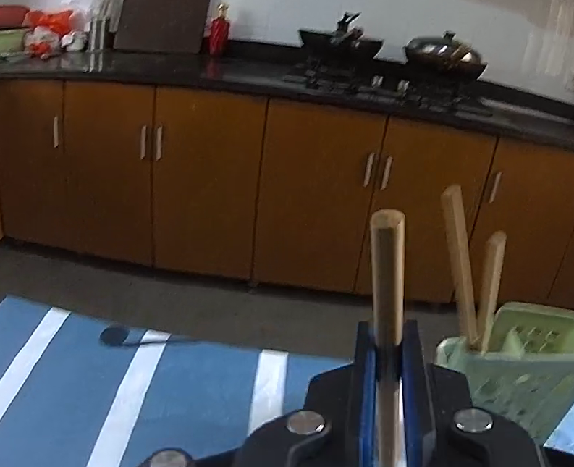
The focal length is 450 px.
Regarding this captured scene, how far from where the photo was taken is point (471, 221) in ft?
4.834

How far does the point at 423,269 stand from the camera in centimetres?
157.6

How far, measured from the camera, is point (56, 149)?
1502mm

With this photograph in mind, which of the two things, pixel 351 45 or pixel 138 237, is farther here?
pixel 138 237

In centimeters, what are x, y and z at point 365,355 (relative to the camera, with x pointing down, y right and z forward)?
(2.9, 1.8, 10.3)

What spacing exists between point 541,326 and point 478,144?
1.163 m

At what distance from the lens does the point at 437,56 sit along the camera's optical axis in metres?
1.426

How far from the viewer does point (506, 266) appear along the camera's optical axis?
1536mm

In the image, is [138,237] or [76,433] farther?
[138,237]

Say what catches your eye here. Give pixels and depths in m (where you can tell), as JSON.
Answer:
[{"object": "dark spoon-like utensil", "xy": [122, 336], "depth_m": 0.473}, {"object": "kitchen counter", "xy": [244, 73]}, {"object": "blue striped tablecloth", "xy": [27, 406], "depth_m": 0.356}, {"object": "pale green slotted holder", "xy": [516, 371], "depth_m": 0.289}]

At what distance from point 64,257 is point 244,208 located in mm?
872

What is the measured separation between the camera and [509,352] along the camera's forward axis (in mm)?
337

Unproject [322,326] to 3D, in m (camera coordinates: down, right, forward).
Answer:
(0.327, 0.120, 1.552)

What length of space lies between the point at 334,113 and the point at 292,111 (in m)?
0.131

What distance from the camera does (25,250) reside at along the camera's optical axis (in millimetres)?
1742

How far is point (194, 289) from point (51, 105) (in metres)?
0.887

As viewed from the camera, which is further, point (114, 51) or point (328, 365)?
point (114, 51)

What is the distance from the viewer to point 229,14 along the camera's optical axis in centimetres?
178.3
